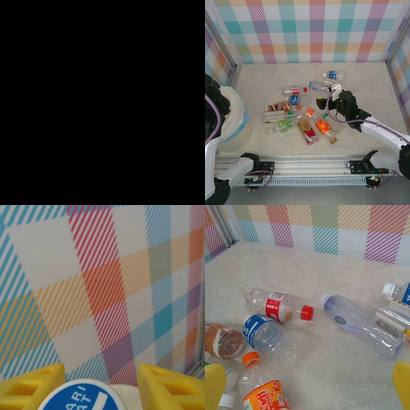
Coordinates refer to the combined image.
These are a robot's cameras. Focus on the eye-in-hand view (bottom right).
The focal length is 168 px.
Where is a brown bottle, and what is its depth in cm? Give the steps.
Position in the image: (215, 339)
Edge pixels: (208, 352), (218, 324)
Size in the image = sqrt((218 - 208)^2 + (352 - 324)^2) = 30 px
Real size ≈ 5.6 cm
Depth = focal length * real size / size in the image = 168 * 5.6 / 30 = 31.4 cm
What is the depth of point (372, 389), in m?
0.267
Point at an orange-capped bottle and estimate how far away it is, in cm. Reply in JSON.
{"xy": [262, 395], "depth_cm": 23.0}
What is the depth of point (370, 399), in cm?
25.7
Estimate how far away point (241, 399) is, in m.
0.283
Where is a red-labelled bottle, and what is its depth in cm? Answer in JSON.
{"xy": [277, 306], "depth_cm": 34.3}
